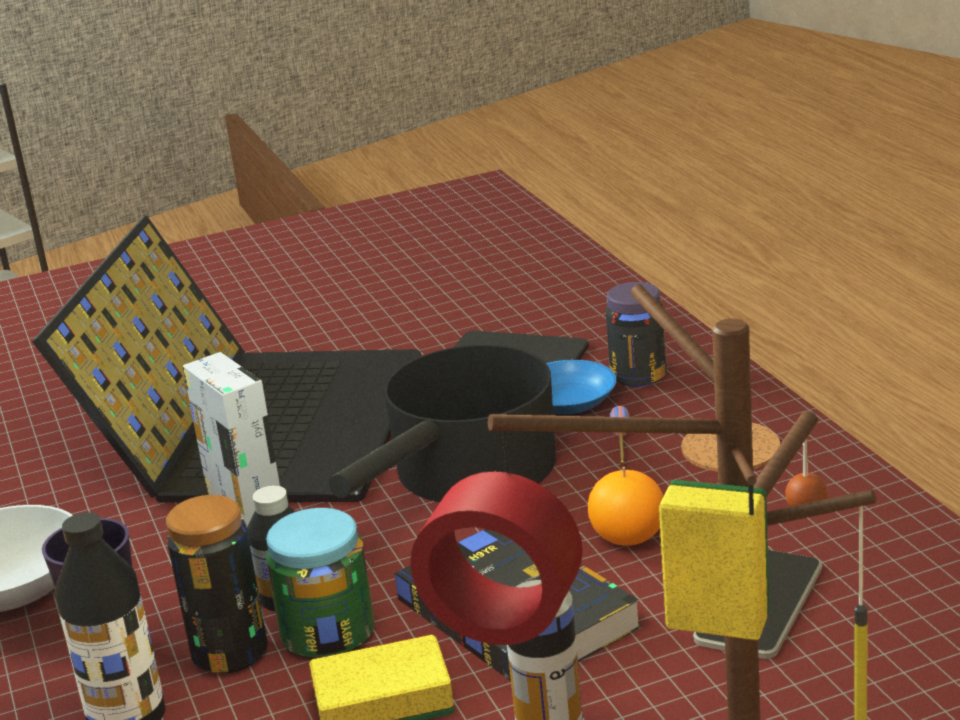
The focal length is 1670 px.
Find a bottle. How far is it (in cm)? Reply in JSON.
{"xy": [106, 627], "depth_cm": 132.4}
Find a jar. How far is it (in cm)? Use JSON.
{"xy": [634, 337], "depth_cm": 181.2}
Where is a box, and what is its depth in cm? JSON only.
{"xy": [231, 430], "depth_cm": 155.3}
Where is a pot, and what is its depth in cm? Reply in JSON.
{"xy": [459, 442], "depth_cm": 162.1}
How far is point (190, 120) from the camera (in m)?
4.639
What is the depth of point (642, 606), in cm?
146.9
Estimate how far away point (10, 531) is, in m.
1.645
